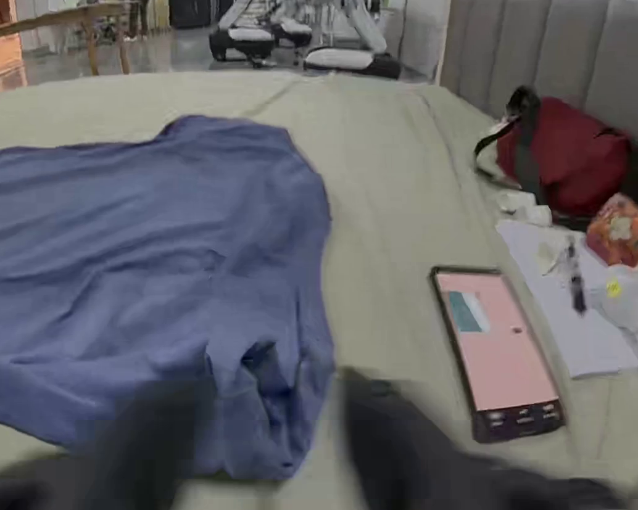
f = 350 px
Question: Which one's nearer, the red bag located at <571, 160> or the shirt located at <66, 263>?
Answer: The shirt

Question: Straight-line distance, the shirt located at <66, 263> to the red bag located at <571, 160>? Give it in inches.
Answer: Approx. 24.5 in

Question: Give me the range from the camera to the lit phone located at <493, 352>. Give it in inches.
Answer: Approx. 9.7 in

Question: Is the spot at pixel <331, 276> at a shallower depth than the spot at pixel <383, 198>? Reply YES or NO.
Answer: YES

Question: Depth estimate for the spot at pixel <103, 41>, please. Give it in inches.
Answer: Approx. 191.7 in

